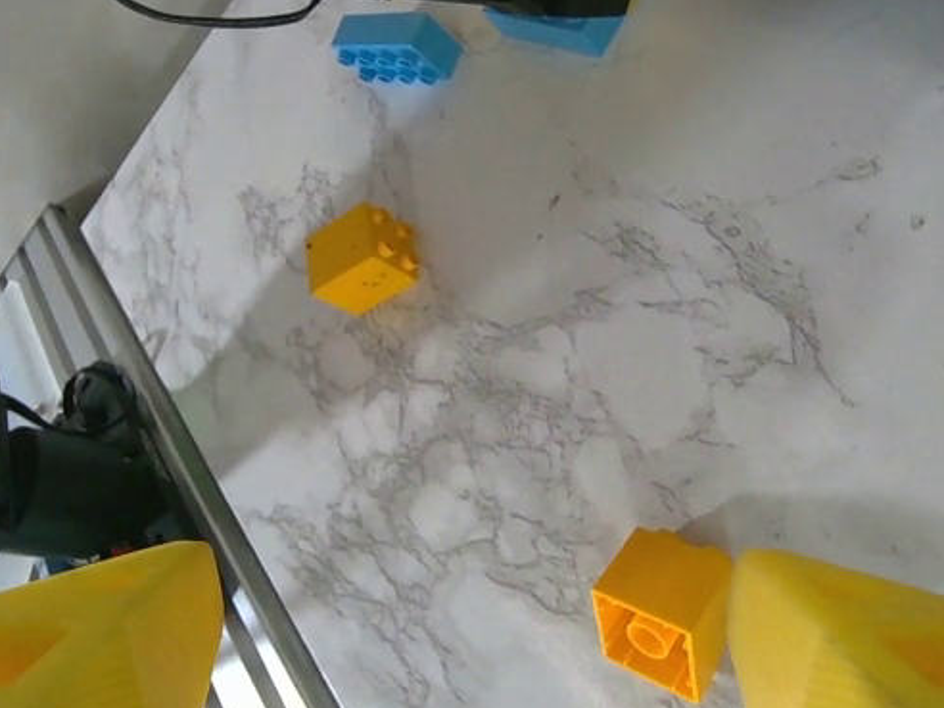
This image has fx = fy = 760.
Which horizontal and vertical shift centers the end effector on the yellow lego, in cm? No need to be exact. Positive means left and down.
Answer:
-5, 10
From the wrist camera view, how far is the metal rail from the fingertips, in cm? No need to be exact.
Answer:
34
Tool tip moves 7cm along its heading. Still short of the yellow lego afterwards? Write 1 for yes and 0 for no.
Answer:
1
